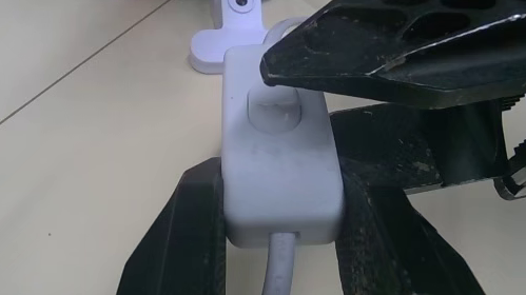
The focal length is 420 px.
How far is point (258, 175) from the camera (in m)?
0.081
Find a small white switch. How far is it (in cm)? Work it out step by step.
Position in the image: (274, 106)
Edge pixels: (248, 107), (300, 107)
Apparent size = 300 − 248 = 52 px
True size ≈ 1.1 cm
Depth = focal length × true size / apparent size = 420 × 1.1 / 52 = 8.9 cm
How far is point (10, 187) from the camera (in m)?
0.205
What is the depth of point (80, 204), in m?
0.202
